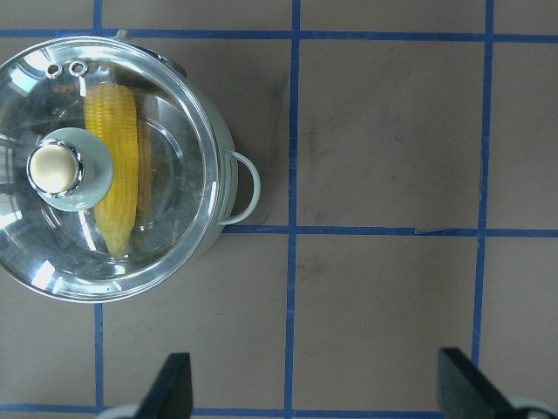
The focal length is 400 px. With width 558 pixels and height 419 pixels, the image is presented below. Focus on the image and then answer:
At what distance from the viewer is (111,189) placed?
404 millimetres

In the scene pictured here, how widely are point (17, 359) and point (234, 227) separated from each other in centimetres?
33.1

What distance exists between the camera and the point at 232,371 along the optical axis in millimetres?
518

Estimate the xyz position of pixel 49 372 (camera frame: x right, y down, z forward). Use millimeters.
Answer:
(-304, 214, 518)

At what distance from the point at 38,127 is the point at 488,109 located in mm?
517

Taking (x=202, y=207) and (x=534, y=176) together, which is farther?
(x=534, y=176)

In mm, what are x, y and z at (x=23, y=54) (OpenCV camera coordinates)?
(-236, -138, 362)

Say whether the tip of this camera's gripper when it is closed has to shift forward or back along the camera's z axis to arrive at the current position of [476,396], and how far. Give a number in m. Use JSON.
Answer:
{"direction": "back", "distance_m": 0.045}

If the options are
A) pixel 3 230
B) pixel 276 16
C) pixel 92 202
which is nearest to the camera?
pixel 92 202

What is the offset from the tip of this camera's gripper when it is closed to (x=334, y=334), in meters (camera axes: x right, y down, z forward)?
(0.053, 0.103, 0.356)

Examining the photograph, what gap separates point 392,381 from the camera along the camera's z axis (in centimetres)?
51.9

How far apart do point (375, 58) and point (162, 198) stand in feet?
0.997

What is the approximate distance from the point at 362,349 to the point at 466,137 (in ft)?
0.977

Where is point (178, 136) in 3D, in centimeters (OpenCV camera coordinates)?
(-11.0, -7.3, 41.8)

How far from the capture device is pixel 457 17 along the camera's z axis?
491 mm

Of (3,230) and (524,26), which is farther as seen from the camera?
(524,26)

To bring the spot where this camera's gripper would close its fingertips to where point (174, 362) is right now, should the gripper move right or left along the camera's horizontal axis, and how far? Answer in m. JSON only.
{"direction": "left", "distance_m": 0.048}

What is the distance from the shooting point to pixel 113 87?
0.405 metres

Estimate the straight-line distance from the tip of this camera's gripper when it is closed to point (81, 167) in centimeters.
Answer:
24.5

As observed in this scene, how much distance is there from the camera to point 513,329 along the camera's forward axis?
515 millimetres

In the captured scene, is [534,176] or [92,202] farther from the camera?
[534,176]

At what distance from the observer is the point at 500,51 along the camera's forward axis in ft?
1.619

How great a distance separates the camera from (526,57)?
0.494 metres

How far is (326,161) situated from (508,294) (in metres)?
0.288

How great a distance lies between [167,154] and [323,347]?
0.306 m

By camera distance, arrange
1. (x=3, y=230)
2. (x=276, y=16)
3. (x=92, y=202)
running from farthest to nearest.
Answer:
(x=276, y=16) → (x=3, y=230) → (x=92, y=202)

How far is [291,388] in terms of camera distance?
0.519m
